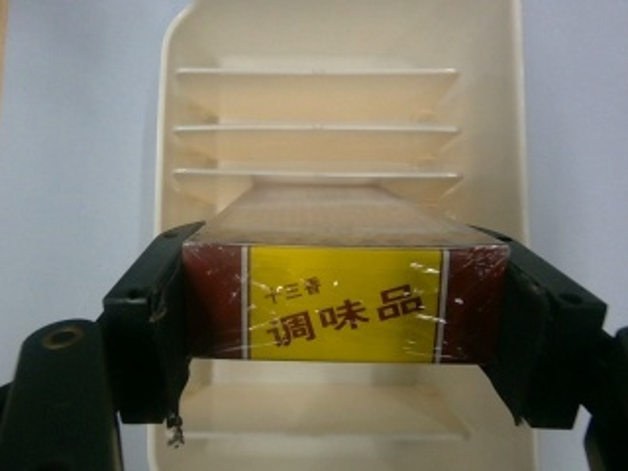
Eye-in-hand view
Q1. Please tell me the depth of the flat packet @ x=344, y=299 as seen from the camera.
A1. 7.9 cm, roughly.

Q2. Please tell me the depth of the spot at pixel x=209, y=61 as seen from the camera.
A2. 22.6 cm, roughly.

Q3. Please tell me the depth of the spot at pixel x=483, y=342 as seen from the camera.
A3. 8.4 cm, roughly.

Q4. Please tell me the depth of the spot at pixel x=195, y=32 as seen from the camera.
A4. 20.3 cm, roughly.

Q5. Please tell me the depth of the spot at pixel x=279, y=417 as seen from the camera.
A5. 19.2 cm, roughly.

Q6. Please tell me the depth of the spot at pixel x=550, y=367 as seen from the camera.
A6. 7.3 cm, roughly.

